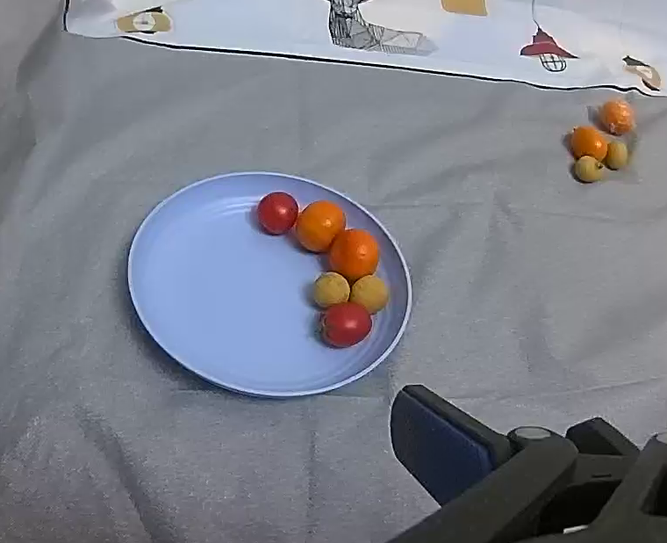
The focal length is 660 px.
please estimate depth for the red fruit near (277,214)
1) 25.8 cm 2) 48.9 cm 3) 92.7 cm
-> 2) 48.9 cm
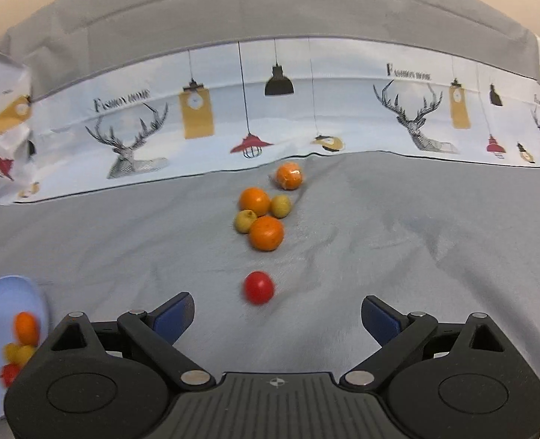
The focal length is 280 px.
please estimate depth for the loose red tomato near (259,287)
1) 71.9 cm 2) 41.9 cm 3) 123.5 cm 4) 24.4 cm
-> 4) 24.4 cm
